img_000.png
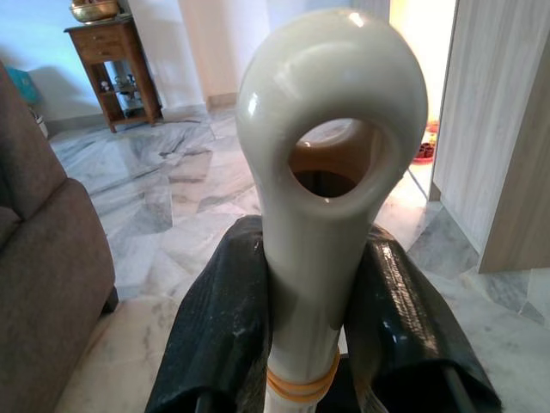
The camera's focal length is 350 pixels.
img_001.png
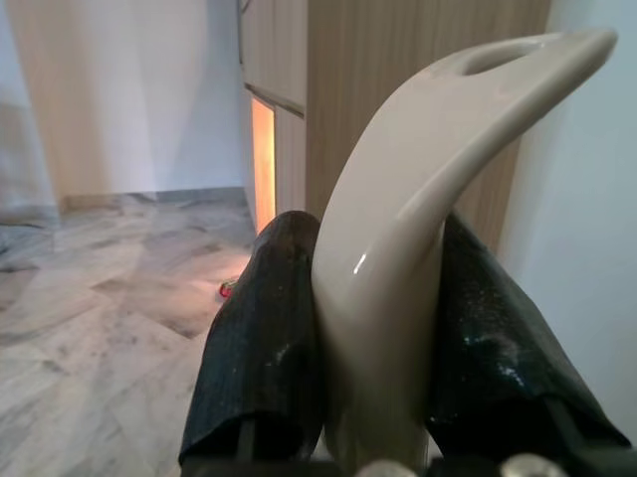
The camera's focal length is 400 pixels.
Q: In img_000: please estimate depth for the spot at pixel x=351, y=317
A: 0.076 metres
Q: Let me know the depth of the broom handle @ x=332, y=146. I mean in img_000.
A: 0.065 metres
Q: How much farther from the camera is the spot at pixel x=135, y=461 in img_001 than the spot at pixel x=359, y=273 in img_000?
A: 0.827 metres
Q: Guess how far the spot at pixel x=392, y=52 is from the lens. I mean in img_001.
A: 0.661 metres
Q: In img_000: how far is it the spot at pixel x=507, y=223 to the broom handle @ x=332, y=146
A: 1.044 metres
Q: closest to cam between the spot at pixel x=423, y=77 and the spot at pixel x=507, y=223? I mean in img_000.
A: The spot at pixel x=423, y=77
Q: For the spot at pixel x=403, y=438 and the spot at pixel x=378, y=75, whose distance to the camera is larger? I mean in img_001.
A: The spot at pixel x=378, y=75
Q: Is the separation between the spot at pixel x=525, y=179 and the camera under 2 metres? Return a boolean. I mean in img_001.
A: True
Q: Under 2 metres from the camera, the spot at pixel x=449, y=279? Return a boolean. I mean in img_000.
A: True
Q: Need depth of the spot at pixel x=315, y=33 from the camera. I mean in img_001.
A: 0.630 metres
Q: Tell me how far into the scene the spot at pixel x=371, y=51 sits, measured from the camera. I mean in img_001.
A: 0.654 metres
